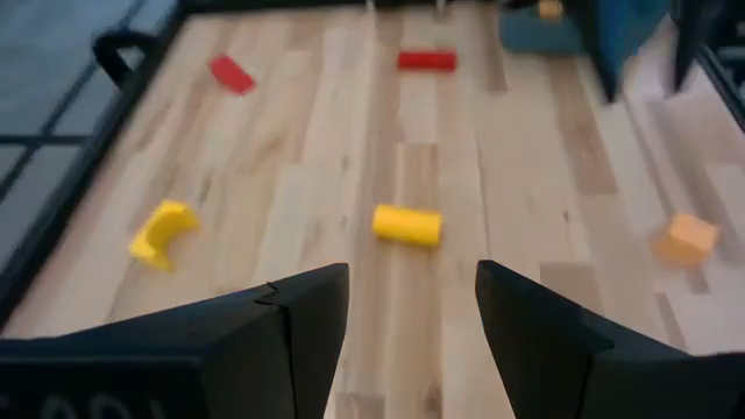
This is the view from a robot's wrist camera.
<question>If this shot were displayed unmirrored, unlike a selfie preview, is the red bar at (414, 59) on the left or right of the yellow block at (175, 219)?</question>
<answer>right</answer>
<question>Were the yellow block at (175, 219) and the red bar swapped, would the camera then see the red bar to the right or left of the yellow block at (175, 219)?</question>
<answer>left</answer>
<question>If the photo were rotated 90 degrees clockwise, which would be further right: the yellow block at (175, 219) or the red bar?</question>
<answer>the red bar</answer>
